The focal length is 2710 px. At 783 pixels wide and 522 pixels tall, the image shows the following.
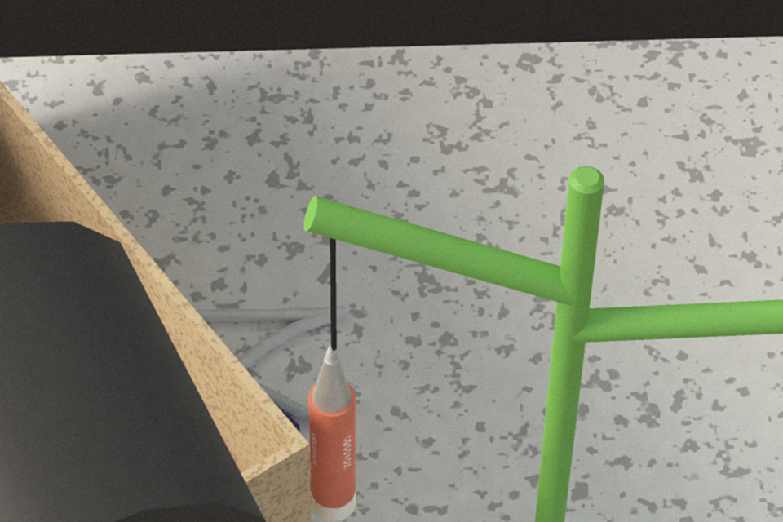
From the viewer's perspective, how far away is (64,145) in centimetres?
144.8

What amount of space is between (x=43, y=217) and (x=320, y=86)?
0.296 meters

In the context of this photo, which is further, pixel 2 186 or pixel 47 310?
pixel 2 186

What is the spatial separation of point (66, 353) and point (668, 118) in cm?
81.4

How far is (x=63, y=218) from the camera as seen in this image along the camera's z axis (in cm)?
118.9

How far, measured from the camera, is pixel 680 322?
1.035 metres

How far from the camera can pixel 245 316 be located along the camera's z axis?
137.3 cm

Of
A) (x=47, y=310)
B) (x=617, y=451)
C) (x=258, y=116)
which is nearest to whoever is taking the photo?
(x=47, y=310)

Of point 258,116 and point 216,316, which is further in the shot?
point 258,116

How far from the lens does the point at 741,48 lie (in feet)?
4.906

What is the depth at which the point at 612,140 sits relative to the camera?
1454 mm

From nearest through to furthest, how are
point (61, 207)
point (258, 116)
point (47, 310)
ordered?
point (47, 310) → point (61, 207) → point (258, 116)

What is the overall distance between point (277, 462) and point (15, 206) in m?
0.243

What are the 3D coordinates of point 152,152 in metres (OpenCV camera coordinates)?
(-0.127, -0.058, 1.446)

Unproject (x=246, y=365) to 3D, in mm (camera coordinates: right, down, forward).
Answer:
(-72, 52, 1356)

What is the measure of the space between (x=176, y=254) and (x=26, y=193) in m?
0.195

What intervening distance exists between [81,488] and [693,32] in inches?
42.59

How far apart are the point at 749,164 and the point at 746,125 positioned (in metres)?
0.027

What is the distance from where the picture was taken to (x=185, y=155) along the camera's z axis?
56.87 inches

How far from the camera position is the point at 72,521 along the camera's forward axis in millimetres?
660

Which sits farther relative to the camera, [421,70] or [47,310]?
[421,70]

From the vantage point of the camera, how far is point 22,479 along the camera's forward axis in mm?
669

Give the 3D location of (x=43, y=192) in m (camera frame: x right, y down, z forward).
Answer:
(-0.153, -0.030, 1.195)
